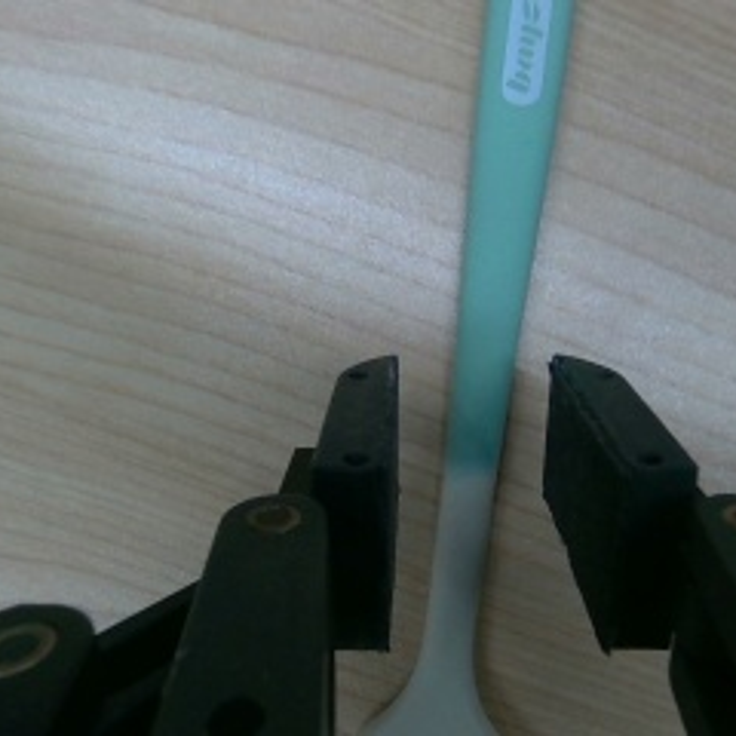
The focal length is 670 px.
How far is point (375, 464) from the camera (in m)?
0.073
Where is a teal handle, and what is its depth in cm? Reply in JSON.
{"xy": [507, 228], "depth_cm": 11.9}
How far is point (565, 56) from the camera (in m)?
0.119
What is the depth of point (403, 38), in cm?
12.2
